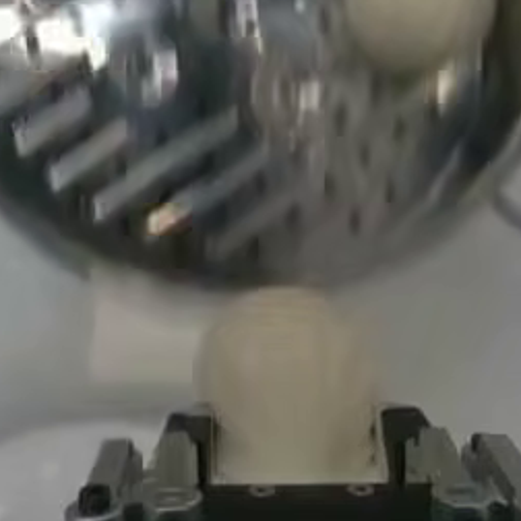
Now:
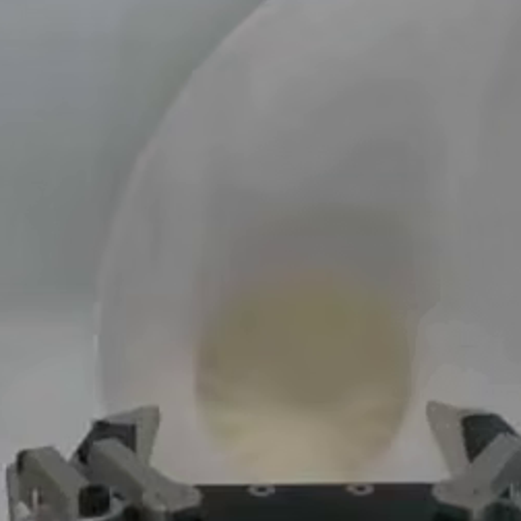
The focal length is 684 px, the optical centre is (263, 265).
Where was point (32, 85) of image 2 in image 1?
out of view
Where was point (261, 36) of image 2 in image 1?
out of view
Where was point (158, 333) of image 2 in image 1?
out of view
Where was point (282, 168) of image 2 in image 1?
out of view
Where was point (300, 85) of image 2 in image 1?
out of view
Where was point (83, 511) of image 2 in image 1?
on the gripper
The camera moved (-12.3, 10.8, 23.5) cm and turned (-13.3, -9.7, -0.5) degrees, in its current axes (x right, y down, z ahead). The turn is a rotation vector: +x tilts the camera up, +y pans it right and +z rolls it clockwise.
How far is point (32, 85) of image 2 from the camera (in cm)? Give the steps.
In image 1: out of view, so can't triangulate
Estimated depth ~ 25.2 cm
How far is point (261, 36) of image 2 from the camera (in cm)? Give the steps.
In image 1: out of view, so can't triangulate
Estimated depth ~ 22.9 cm
